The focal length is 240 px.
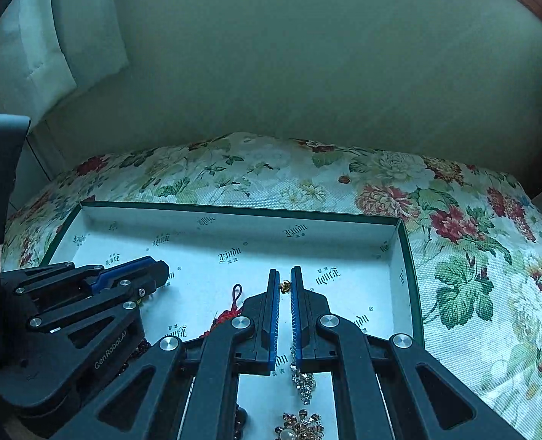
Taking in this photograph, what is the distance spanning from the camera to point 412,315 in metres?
0.111

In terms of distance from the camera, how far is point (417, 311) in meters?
0.108

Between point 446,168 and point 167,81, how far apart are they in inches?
18.20

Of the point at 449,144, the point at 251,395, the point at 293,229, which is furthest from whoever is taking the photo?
the point at 449,144

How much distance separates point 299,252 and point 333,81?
26.2 cm

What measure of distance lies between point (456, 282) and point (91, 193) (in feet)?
1.651

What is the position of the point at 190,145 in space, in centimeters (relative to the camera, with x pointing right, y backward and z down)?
(-13.0, -34.4, -11.7)

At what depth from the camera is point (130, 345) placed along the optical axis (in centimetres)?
8.2

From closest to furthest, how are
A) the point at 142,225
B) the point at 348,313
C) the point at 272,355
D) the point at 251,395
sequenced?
the point at 272,355, the point at 251,395, the point at 348,313, the point at 142,225

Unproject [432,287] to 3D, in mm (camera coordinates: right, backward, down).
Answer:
(127, -146, 54)

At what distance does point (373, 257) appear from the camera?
0.554 ft

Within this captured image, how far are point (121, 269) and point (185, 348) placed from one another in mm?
95

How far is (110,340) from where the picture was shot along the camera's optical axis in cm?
6.8

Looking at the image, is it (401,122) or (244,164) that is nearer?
(244,164)

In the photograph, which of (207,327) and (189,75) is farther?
(189,75)

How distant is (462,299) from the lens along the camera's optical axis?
13.3 cm

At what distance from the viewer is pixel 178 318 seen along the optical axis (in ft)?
0.504

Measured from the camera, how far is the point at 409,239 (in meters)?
0.195

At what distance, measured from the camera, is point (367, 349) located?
0.058 m

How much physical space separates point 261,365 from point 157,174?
30.2 cm

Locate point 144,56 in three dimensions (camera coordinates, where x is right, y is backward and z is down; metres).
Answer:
(-0.220, -0.280, -0.275)

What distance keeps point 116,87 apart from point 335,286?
482 millimetres

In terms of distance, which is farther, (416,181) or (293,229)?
(416,181)
